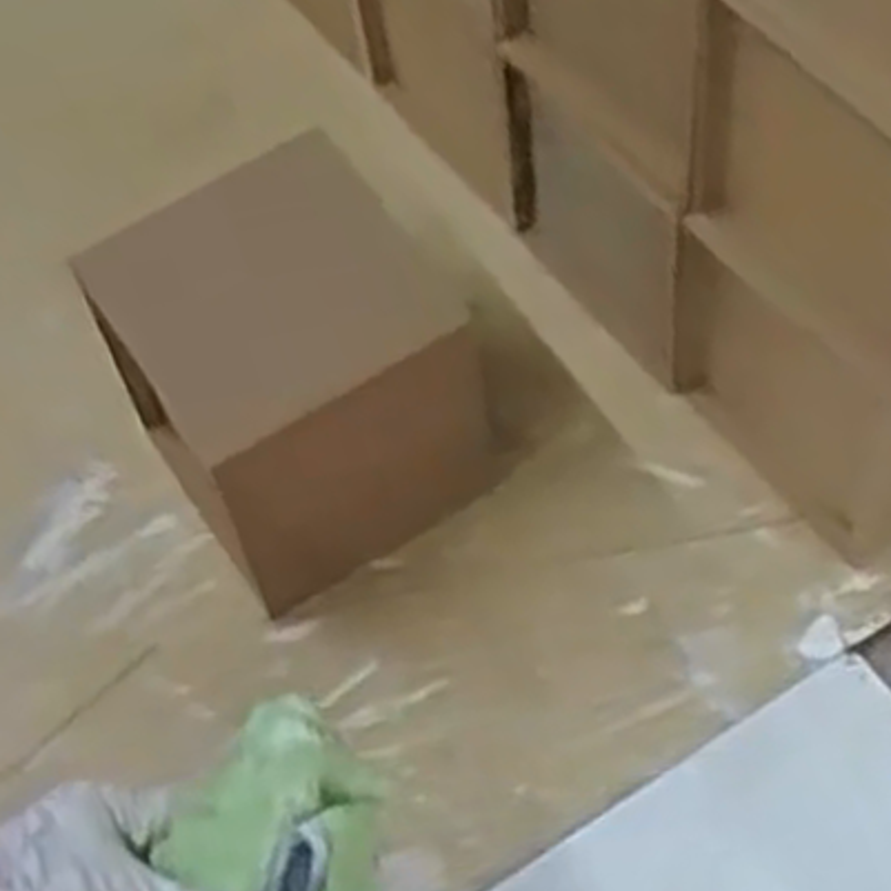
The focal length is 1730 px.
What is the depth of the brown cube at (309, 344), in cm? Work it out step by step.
Opposite edges: (202, 185), (413, 540)
Physical span ~ 16.2 cm
Span in the image = sqrt((413 - 202)**2 + (540 - 185)**2) = 413 px
Depth = focal length * physical span / span in the image = 1730 * 16.2 / 413 = 67.9 cm
